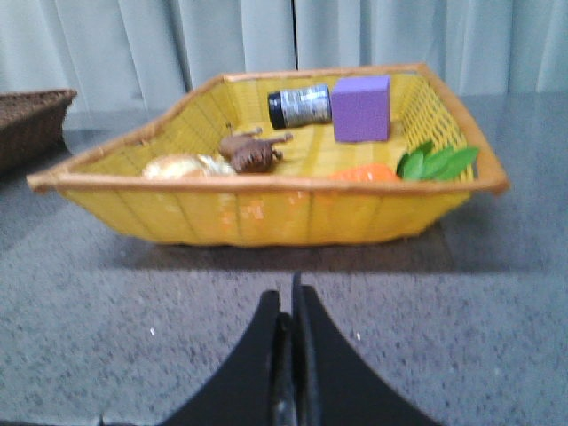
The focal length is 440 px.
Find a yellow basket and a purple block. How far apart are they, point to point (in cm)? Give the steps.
Yellow basket: at (290, 206), depth ≈ 26.0 cm
Purple block: at (359, 98), depth ≈ 47.7 cm
Difference in the image plane ≈ 14.1 cm
Depth difference = 47.7 - 26.0 = 21.7 cm
Straight-line distance = sqrt(difference in the image plane^2 + depth difference^2) = sqrt(14.1^2 + 21.7^2) = 25.9 cm
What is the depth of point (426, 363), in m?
0.214
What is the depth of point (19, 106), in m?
0.651
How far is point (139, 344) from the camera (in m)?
0.243
